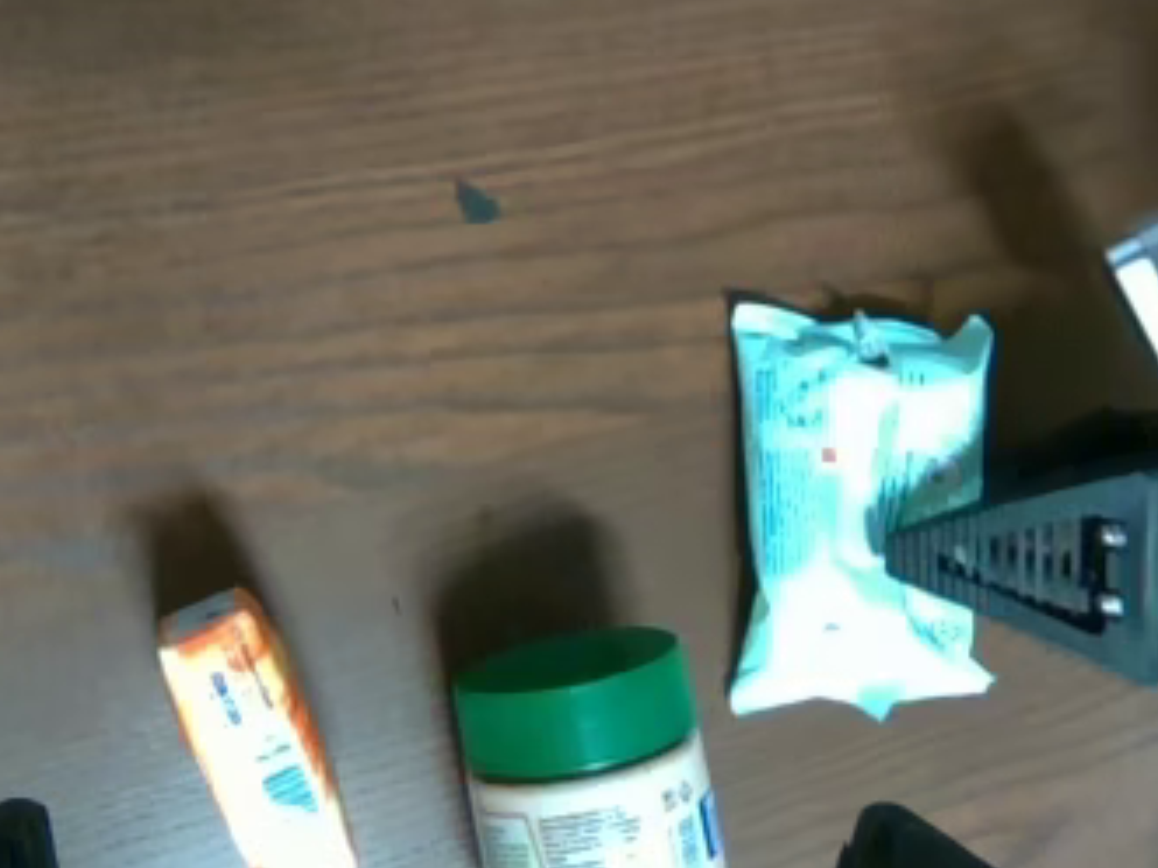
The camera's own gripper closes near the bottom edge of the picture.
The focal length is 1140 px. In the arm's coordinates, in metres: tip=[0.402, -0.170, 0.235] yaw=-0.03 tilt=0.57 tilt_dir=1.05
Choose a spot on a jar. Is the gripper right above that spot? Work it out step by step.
Jar: at (575, 708)
Where the gripper would land: (207, 626)
Gap right in the image ~ 0.092 m
Gap up in the image ~ -0.021 m
Image right, in the arm's axes = (cos(yaw), sin(yaw)) = (cos(-0.03), sin(-0.03)) = (1.000, -0.030)
Image up, in the arm's axes = (-sin(yaw), cos(yaw)) = (0.030, 1.000)
Move = gap right * image right + gap up * image up = 0.092 * (1.000, -0.030) + (-0.021) * (0.030, 1.000) = (0.091, -0.024) m
Goal = tip + move = (0.402, -0.170) + (0.091, -0.024) = (0.493, -0.194) m
Length of the move = sqrt(0.091**2 + (-0.024)**2) = 0.094 m
Lined up (within 0.02 m)? 0.094 >= 0.02, so no
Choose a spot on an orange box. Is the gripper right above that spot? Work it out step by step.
Orange box: at (246, 726)
Where the gripper would land: (207, 626)
Gap right in the image ~ 0.010 m
Gap up in the image ~ -0.024 m
Image right, in the arm's axes = (cos(yaw), sin(yaw)) = (cos(-0.03), sin(-0.03)) = (1.000, -0.030)
Image up, in the arm's axes = (-sin(yaw), cos(yaw)) = (0.030, 1.000)
Move = gap right * image right + gap up * image up = 0.010 * (1.000, -0.030) + (-0.024) * (0.030, 1.000) = (0.009, -0.024) m
Goal = tip + move = (0.402, -0.170) + (0.009, -0.024) = (0.411, -0.194) m
Length of the move = sqrt(0.009**2 + (-0.024)**2) = 0.026 m
Lined up (within 0.02 m)? 0.026 >= 0.02, so no
